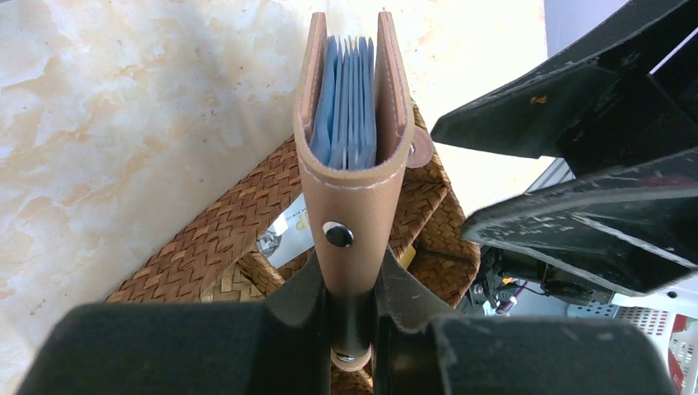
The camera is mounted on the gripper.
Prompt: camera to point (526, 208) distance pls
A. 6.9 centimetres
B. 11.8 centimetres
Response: B

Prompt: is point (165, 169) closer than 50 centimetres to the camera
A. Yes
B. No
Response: A

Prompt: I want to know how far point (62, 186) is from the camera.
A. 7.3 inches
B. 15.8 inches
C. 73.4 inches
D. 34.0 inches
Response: A

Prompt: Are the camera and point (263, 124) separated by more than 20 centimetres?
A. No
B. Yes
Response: B

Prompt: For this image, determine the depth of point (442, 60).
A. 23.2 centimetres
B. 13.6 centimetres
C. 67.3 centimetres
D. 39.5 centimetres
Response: D

